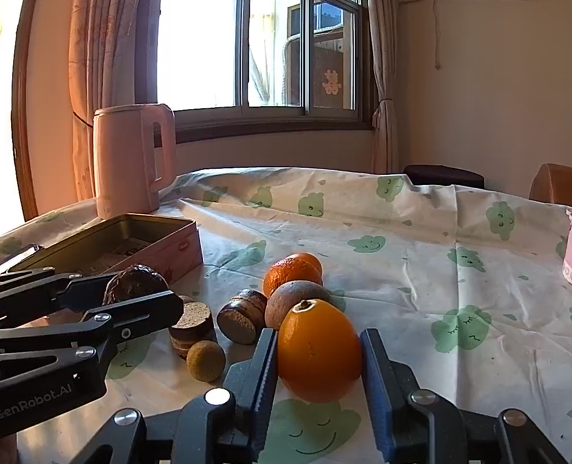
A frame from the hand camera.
**Question:** Measured from the camera, is pixel 65,139 farther than the orange near 318,351?
**Answer:** Yes

**Question:** So how far away from us is pixel 527,29 in this picture?
**Answer:** 1411mm

**Question:** If I'm looking through this camera, how far away is pixel 545,452?
**Answer:** 38mm

